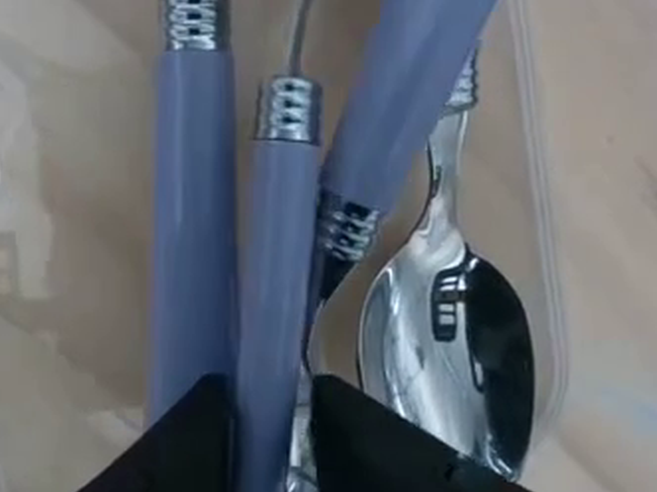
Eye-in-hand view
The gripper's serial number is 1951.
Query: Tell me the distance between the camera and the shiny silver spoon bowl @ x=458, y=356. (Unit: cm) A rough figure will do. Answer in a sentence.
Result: The distance between the lens and the shiny silver spoon bowl @ x=458, y=356 is 13 centimeters.
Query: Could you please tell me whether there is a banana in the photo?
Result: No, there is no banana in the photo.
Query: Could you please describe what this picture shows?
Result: The picture is a close-up of shiny metal cutlery with bluish-purple handles, including a spoon, lying in what looks like a clear plastic container, with dark gripper fingers at the bottom edge.
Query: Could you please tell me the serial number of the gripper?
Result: The gripper's serial number is 1951.
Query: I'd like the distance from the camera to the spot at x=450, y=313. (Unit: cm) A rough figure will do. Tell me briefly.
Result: The depth at the spot at x=450, y=313 is 13 centimeters.
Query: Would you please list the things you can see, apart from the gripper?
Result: I can see a silver spoon, several bluish-purple utensil handles with metal collars, and the edge of a clear plastic container.
